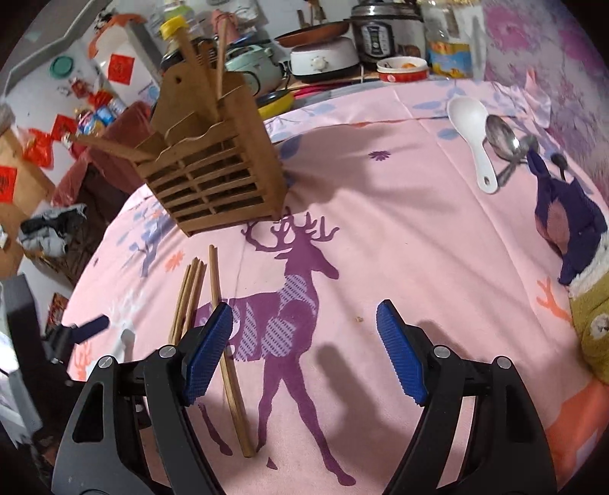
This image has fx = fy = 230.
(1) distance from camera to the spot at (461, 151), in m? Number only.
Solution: 0.221
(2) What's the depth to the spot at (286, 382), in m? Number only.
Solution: 0.134
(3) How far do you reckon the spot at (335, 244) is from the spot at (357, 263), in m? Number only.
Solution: 0.028
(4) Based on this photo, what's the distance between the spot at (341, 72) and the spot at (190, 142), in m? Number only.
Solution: 0.612
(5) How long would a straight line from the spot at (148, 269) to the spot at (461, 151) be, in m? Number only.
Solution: 0.429
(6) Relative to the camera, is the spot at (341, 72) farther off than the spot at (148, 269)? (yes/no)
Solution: Yes.
